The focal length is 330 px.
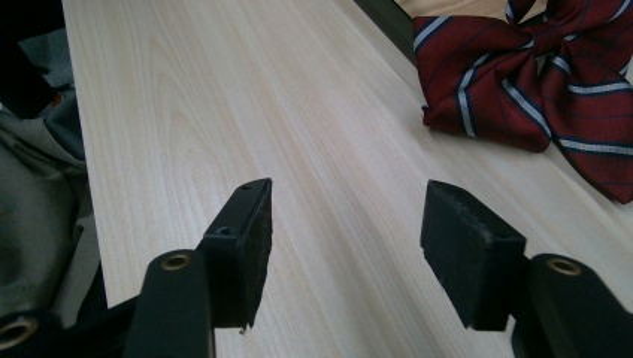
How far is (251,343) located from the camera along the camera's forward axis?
16.2cm

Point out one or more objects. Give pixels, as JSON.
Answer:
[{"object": "striped red bow tie", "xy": [523, 82]}]

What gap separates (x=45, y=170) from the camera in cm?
29.2

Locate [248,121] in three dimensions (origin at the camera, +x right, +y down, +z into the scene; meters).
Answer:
(-0.046, -0.039, 0.219)

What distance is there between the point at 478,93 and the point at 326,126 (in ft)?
0.291

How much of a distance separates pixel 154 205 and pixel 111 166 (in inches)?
1.97

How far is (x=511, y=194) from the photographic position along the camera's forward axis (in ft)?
0.568

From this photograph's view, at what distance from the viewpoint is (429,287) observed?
0.527 feet

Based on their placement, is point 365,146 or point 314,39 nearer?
point 365,146

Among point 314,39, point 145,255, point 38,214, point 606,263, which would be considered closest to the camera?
point 606,263

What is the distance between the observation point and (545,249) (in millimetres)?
160

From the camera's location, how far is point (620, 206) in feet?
0.534

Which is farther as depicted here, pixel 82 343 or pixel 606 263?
pixel 606 263

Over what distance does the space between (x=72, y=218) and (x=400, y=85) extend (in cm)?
29.5

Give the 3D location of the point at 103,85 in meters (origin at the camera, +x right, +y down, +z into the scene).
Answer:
(-0.169, -0.074, 0.256)

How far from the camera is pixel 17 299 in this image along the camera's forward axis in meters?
0.228

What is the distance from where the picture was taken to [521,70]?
0.173 meters

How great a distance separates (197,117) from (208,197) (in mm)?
64
